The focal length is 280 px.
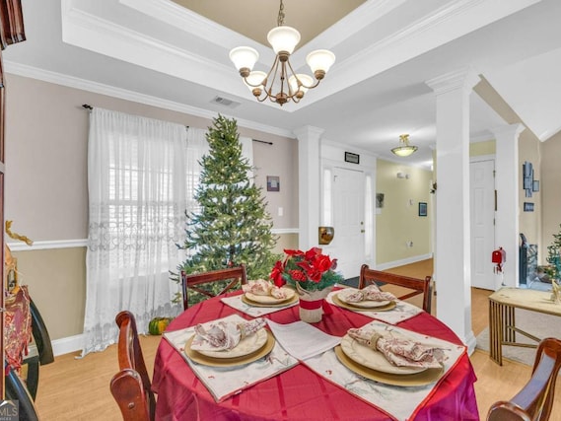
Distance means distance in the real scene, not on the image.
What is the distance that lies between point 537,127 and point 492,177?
5.44 ft

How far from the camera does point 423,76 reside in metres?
2.46

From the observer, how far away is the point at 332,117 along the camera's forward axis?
353cm

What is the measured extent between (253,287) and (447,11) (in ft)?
7.32

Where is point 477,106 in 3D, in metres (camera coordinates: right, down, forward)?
(2.21, -1.16, 3.21)

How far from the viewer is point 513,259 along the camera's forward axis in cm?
402

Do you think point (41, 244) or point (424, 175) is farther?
point (424, 175)

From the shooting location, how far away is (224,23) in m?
2.15

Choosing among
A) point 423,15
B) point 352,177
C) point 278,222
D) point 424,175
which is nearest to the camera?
point 423,15

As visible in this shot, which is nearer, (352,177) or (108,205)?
(108,205)

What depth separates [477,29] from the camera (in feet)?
6.03

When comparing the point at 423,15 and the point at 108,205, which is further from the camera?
the point at 108,205

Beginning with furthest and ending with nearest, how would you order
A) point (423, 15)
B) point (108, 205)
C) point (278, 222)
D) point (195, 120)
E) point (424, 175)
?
point (424, 175) > point (278, 222) > point (195, 120) > point (108, 205) > point (423, 15)

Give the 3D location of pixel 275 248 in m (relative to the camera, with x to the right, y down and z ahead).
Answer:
(-0.08, 0.53, 3.87)

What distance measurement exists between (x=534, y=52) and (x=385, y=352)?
2.57 metres

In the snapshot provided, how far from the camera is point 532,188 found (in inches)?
203

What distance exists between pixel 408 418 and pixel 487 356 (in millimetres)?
2427

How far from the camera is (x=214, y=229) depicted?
8.61 ft

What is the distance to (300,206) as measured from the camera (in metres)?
4.06

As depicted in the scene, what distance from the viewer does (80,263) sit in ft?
8.02

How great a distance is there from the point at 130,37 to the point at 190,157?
118 centimetres

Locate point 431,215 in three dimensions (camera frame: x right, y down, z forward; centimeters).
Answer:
(394, 13, 745)

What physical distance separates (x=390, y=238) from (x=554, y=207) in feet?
11.5
